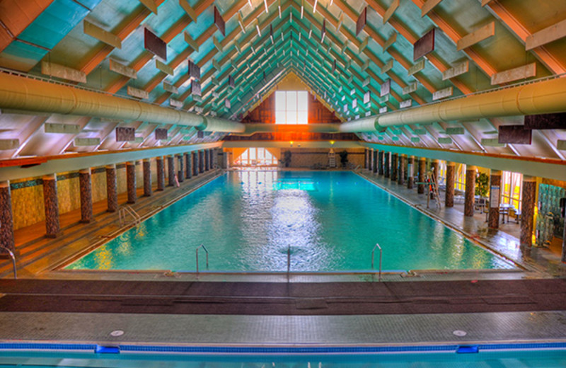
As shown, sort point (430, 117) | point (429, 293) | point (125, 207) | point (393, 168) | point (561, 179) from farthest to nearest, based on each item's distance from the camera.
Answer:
1. point (393, 168)
2. point (125, 207)
3. point (430, 117)
4. point (561, 179)
5. point (429, 293)

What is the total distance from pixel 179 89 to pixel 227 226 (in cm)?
713

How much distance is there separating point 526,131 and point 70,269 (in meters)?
13.7

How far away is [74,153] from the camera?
1490 centimetres

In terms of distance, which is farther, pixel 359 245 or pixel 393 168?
pixel 393 168

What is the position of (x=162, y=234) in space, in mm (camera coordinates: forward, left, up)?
(15914, 5112, -2144)

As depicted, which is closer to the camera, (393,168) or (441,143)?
(441,143)

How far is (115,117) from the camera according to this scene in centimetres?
1203

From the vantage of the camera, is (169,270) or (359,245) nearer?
(169,270)

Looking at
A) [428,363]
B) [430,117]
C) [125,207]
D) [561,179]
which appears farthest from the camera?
[125,207]

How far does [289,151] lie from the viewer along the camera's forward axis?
47.1 m

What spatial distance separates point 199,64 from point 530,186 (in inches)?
549

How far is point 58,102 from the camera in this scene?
28.1 feet

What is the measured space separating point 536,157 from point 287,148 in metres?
35.5

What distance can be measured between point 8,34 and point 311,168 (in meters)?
39.5

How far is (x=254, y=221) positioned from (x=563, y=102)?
43.7ft

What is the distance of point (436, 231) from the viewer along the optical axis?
16109 millimetres

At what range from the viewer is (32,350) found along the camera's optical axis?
282 inches

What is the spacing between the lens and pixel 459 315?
8.12 meters

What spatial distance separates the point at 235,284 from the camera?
32.5 feet

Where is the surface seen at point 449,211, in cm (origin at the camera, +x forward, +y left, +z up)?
(1952, -866, -142)

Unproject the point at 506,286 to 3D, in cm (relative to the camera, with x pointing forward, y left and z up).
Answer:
(968, -575, -264)

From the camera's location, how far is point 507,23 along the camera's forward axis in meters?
8.18
